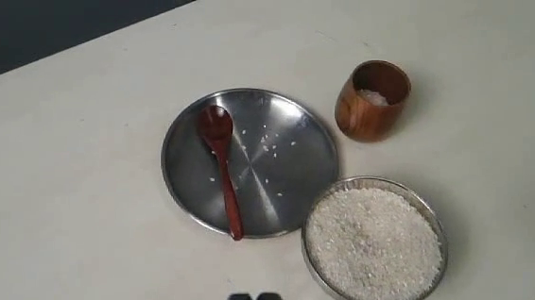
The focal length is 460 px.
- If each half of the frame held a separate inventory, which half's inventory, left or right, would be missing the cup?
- Left
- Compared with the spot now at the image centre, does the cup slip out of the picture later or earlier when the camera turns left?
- Earlier
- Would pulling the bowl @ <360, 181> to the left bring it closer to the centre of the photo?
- Yes
